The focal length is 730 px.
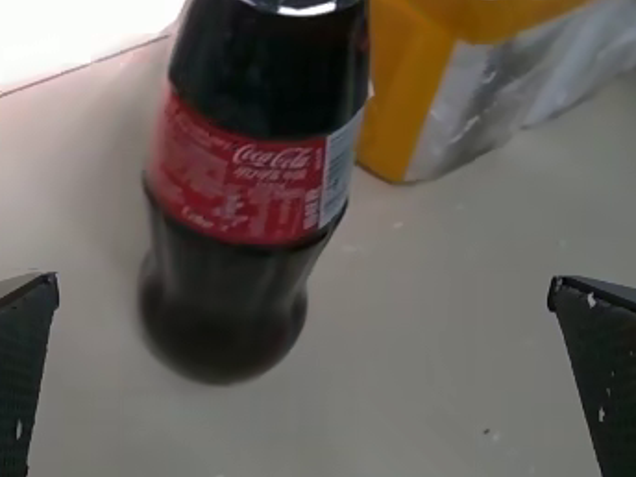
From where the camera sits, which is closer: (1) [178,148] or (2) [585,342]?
(2) [585,342]

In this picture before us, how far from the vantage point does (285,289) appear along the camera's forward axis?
206mm

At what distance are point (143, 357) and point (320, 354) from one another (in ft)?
0.189

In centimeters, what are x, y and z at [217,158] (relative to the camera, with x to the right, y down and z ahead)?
(-2.3, -1.8, 16.4)

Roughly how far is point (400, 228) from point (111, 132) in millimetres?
120

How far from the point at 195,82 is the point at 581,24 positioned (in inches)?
7.18

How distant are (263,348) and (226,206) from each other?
70 millimetres

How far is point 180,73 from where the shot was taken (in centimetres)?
16.3

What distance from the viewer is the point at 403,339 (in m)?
0.251

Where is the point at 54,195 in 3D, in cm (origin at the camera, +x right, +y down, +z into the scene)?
(-9.7, -1.6, 26.1)

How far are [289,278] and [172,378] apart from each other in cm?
5.6

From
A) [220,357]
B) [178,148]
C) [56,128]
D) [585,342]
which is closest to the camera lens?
[585,342]

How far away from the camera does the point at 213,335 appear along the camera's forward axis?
0.219 m

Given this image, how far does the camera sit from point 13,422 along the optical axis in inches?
3.24

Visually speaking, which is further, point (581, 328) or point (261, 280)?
point (261, 280)

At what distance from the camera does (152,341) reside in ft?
0.760

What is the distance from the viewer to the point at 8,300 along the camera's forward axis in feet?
0.279

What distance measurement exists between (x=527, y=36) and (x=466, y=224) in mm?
74

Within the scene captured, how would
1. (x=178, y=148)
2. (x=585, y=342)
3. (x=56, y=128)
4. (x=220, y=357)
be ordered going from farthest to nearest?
(x=56, y=128)
(x=220, y=357)
(x=178, y=148)
(x=585, y=342)

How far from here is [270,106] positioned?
15.6cm

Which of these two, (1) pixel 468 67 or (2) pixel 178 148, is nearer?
(2) pixel 178 148

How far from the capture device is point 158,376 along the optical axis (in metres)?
0.225

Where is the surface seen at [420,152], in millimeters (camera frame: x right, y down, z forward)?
(39, -33, 286)
